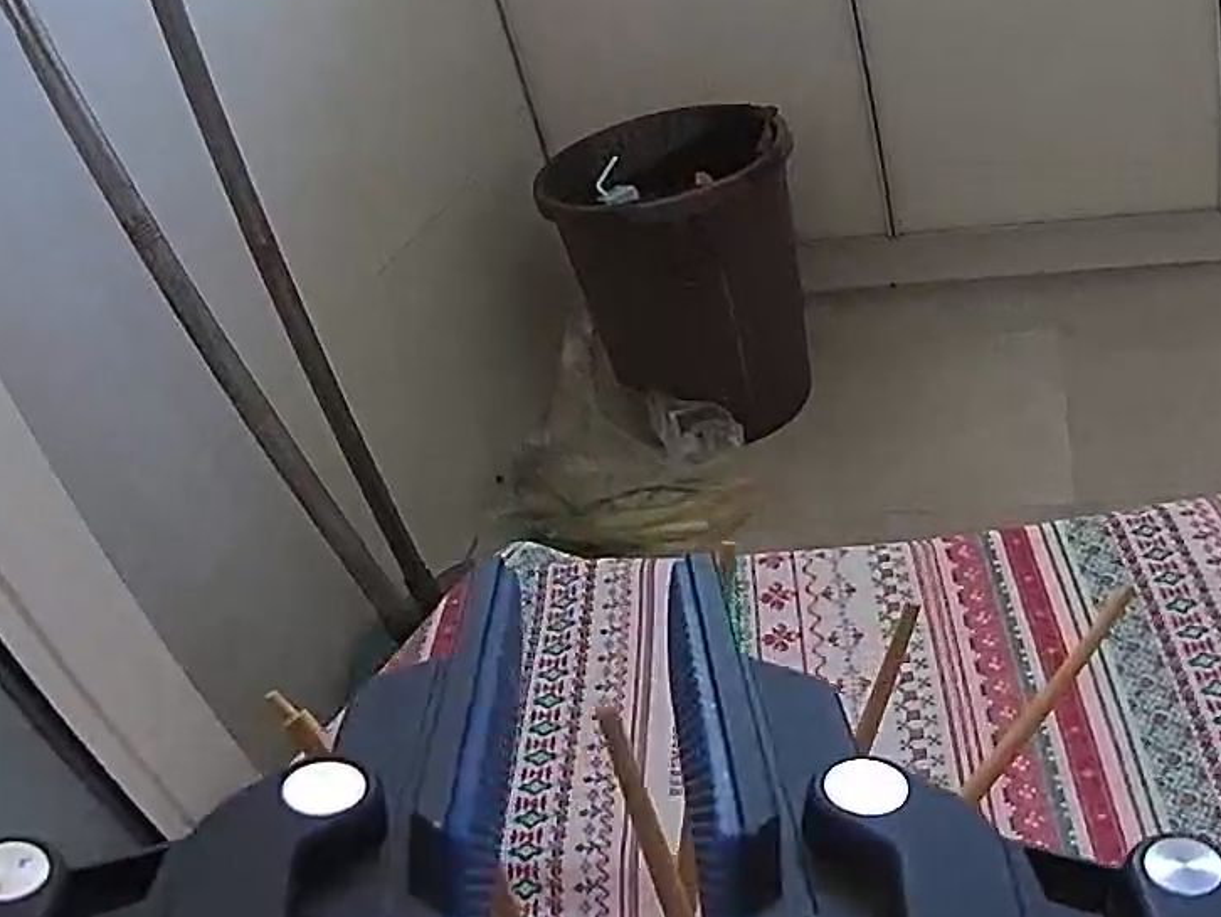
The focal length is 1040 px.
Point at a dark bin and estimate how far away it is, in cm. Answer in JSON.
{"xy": [693, 270], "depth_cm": 93.2}
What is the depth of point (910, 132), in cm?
107.4
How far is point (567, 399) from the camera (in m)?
1.06
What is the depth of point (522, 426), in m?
1.12
